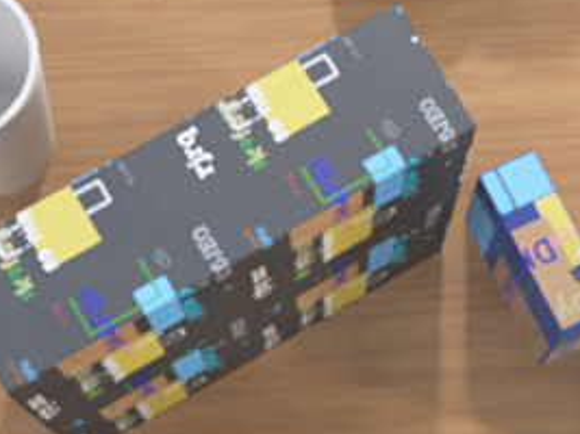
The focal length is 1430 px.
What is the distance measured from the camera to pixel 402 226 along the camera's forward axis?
63.3 centimetres

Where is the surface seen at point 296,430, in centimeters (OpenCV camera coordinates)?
(0.3, 10.5, 69.5)

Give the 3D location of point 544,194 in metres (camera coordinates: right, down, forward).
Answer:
(0.116, -0.010, 0.654)

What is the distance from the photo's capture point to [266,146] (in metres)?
0.56

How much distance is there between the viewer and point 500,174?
658 millimetres

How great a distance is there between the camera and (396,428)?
694 mm

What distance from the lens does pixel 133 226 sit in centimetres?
54.6

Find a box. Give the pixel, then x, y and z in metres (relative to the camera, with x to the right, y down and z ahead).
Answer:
[539,259], at (0.113, 0.019, 0.645)

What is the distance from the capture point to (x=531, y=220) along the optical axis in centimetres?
65.1

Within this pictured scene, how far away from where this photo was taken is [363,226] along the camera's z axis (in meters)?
0.60

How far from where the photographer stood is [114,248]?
54.4 centimetres
